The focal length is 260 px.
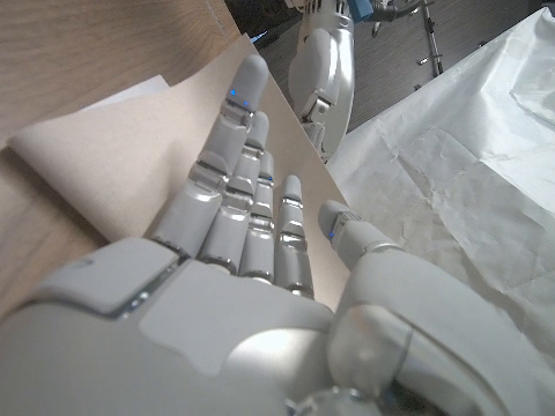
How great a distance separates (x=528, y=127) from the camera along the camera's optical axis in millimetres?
582

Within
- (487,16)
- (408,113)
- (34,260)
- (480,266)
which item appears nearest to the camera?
(34,260)

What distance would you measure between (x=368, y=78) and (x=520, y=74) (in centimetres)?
113.2

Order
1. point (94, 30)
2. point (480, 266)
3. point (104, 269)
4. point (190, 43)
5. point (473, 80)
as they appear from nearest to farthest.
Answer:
1. point (104, 269)
2. point (94, 30)
3. point (190, 43)
4. point (480, 266)
5. point (473, 80)

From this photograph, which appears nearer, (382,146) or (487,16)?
(382,146)

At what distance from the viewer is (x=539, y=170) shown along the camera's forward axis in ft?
1.618

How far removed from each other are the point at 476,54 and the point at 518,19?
127.8cm

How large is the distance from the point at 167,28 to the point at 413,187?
23.53 inches

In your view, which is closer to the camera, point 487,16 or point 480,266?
point 480,266

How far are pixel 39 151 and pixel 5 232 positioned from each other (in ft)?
0.095

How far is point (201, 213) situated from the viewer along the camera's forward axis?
3.81 inches

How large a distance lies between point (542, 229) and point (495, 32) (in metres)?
1.839

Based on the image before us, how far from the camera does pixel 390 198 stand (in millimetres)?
679

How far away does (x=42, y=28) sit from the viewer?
12.8 cm

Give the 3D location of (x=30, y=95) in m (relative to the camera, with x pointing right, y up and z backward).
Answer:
(-0.104, 0.043, -0.109)

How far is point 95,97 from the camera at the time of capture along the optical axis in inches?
5.53

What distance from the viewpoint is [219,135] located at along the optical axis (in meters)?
0.106

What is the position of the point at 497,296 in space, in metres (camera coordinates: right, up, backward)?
(0.353, -0.132, -0.410)

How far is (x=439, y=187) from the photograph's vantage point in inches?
23.04

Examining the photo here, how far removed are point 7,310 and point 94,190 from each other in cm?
4.6

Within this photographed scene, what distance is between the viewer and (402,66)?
5.618 feet

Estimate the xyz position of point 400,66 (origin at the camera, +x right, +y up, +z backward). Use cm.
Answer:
(80.3, 85.2, -171.3)

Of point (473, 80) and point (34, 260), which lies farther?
point (473, 80)
